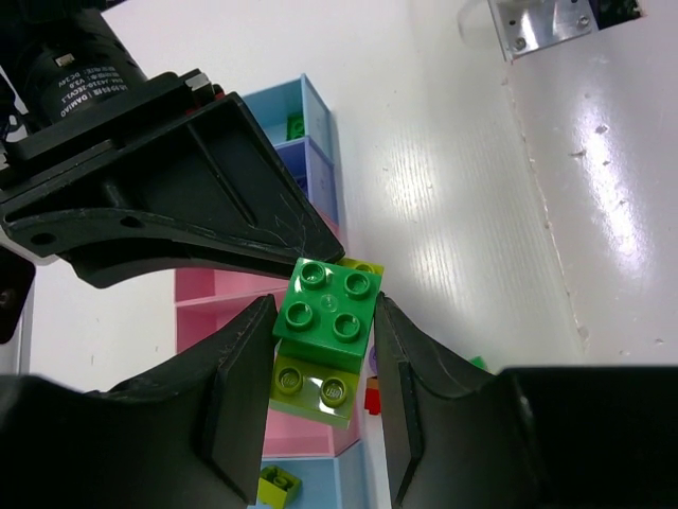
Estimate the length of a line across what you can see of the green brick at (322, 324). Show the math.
True size ≈ 3.4 cm
Edges: (314, 363), (336, 265)
Size in pixels = √((336 - 314)² + (363 - 265)²) = 100 px
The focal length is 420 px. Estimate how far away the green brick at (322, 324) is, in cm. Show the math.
Depth = focal length × true size / size in pixels = 420 × 3.4 / 100 = 14.3 cm
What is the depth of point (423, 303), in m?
0.41
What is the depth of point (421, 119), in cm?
45.7
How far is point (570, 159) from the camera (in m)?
0.39
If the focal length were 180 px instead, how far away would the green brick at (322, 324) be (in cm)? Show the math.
Depth = focal length × true size / size in pixels = 180 × 3.4 / 100 = 6.1 cm
